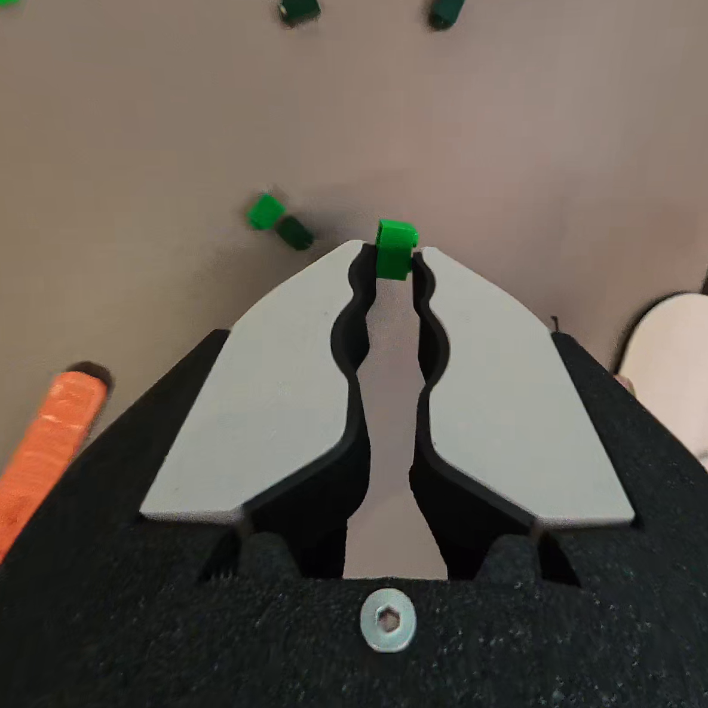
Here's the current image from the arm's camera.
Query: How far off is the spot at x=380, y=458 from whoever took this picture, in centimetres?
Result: 20.9cm.
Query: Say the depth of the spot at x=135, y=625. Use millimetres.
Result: 55mm.
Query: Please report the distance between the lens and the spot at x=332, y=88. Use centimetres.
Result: 15.3cm.
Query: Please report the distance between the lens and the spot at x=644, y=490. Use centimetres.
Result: 6.6cm.
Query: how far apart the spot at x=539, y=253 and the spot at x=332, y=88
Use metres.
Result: 0.103m.
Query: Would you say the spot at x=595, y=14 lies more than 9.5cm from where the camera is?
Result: Yes.
